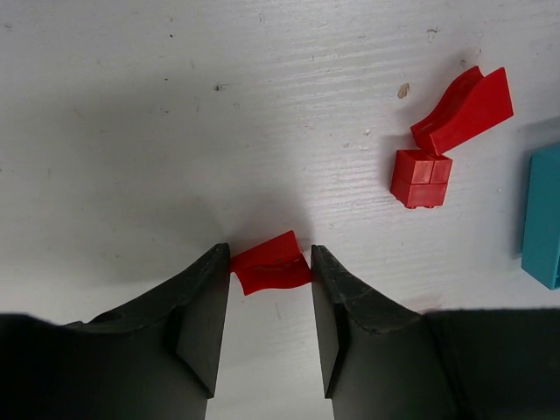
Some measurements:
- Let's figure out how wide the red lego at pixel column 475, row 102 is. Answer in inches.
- About 0.9 in across.
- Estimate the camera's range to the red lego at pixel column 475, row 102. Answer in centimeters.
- 12.3 cm from the camera.
